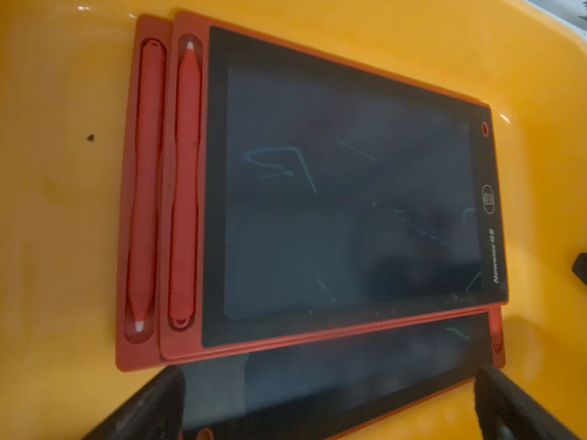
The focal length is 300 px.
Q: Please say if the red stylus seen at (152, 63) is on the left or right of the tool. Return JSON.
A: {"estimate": "left"}
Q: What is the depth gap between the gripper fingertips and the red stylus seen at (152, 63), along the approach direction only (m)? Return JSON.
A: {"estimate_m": 0.081}
